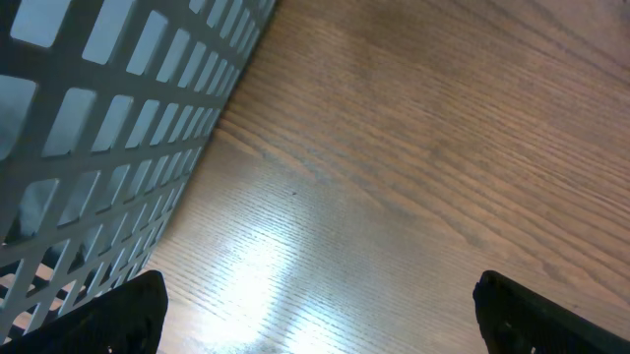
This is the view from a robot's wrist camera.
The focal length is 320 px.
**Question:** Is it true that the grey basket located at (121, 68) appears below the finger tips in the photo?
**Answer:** no

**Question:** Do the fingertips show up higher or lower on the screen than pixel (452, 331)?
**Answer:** higher

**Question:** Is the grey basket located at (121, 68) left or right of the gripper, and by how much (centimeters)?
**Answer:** left by 7.6 cm

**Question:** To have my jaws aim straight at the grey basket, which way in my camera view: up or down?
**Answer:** up

